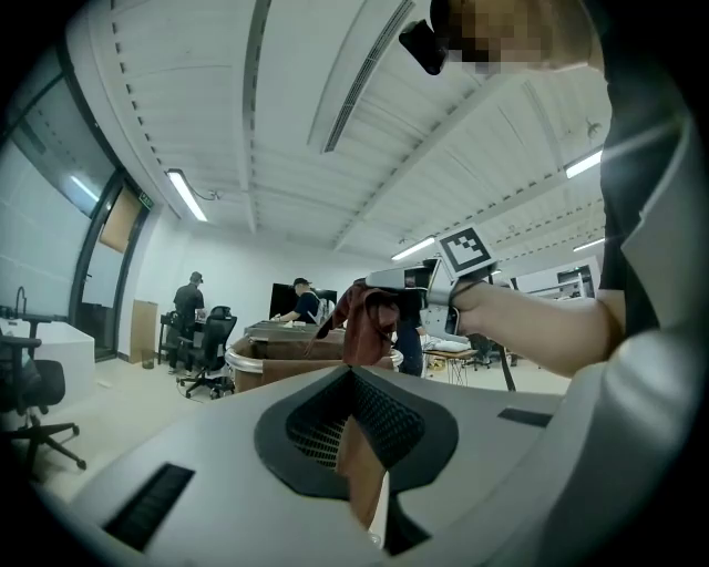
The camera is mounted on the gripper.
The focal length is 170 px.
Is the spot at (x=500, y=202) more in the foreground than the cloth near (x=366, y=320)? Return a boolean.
false
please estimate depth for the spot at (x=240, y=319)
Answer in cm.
That's 274 centimetres.
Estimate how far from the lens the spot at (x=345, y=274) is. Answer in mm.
That's 3940 millimetres.
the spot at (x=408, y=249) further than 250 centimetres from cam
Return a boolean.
true
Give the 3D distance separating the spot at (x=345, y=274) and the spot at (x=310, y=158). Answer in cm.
roughly 258 centimetres
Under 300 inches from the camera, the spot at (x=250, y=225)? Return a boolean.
true
